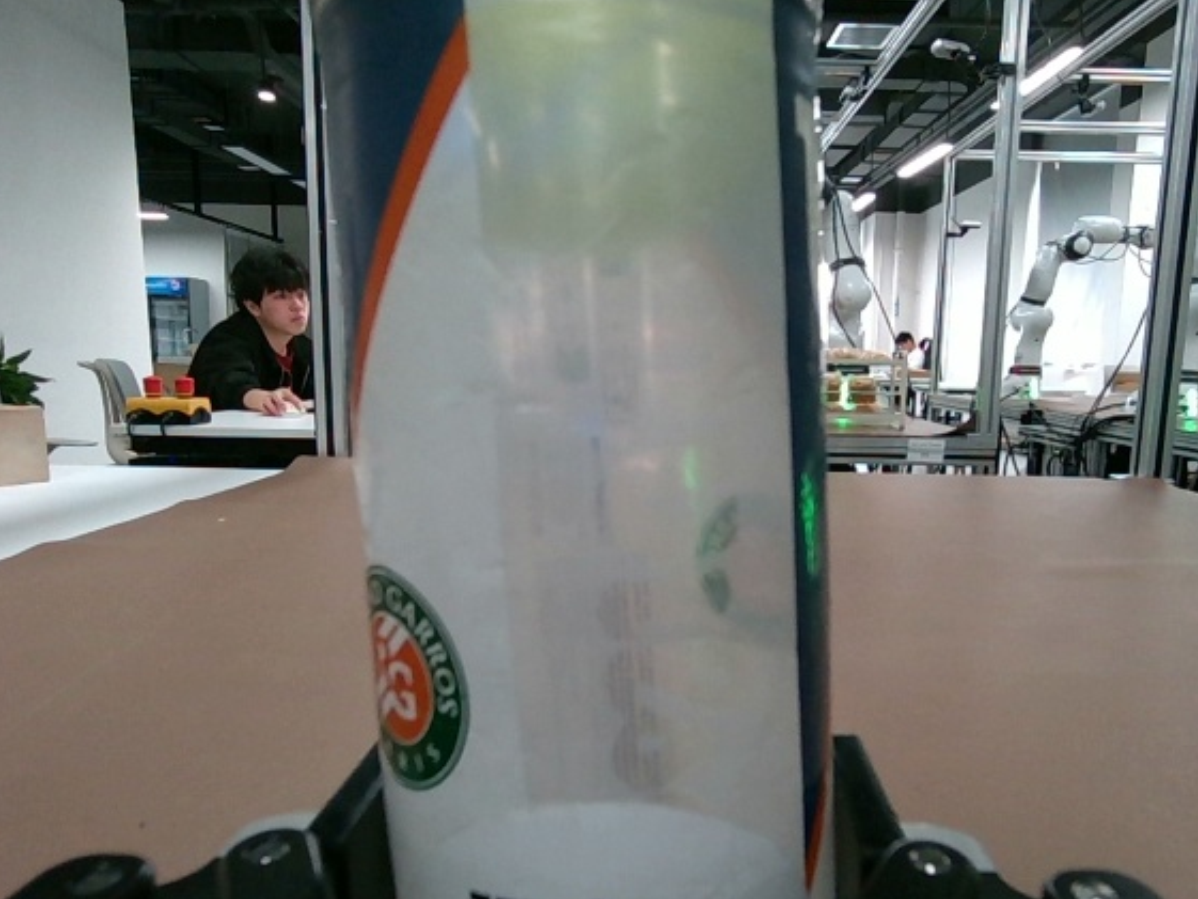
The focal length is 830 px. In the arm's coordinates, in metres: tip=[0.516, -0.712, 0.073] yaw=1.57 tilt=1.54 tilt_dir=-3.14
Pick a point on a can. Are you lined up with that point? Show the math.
Can: pixel (571, 142)
Spot straight below the gripper: below the picture
Gap right in the picture ≈ -0.002 m
Gap up in the picture ≈ -0.065 m (measured parallel to the ground, though from here the point appears above the landing spot)
Picture right, in the arm's axes = (cos(yaw), sin(yaw)) = (cos(1.57), sin(1.57)) = (0.001, 1.000)
Picture up, in the arm's axes = (-sin(yaw), cos(yaw)) = (-1.000, 0.001)
Move = gap right × picture right + gap up × picture up = -0.002 × (0.001, 1.000) + (-0.065) × (-1.000, 0.001) = (0.065, -0.002) m
Target = tip + move = (0.516, -0.712) + (0.065, -0.002) = (0.581, -0.714) m
Length of the move = √(0.065² + (-0.002)²) = 0.065 m
Lined up (within 0.02 m)? 0.065 ≥ 0.02, so no
